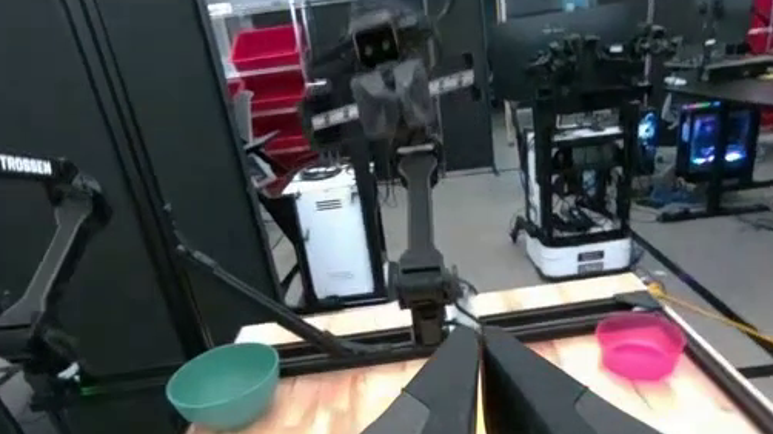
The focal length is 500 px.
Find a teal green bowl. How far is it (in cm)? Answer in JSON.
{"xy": [220, 387], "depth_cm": 72.6}
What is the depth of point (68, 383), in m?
0.79
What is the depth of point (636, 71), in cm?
230.5
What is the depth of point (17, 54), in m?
0.93
